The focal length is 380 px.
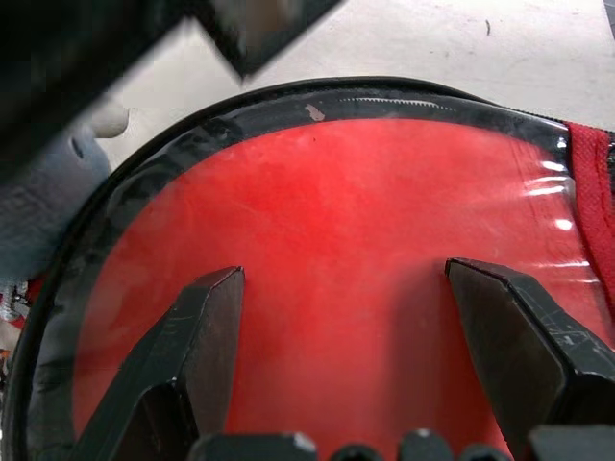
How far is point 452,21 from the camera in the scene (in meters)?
0.182

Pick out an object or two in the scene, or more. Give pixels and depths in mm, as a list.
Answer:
- table tennis paddle (336, 212): 117 mm

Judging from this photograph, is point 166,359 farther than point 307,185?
No

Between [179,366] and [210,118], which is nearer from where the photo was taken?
[179,366]

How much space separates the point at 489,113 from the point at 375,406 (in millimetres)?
106

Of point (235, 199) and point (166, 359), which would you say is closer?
point (166, 359)

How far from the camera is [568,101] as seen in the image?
158 mm

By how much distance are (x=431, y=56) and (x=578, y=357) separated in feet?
0.494

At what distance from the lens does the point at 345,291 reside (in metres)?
0.107

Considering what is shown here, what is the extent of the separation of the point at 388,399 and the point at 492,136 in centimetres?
9.4

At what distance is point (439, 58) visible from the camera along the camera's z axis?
17.1 centimetres

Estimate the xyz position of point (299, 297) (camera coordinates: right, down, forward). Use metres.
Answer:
(-0.002, 0.018, 0.107)

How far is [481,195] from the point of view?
0.121m

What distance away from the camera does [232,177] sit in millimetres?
123

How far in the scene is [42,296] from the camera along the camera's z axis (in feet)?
0.332

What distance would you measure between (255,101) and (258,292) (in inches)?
2.81

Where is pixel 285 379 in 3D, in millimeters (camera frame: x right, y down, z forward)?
(-6, 39, 99)

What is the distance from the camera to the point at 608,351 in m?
0.060
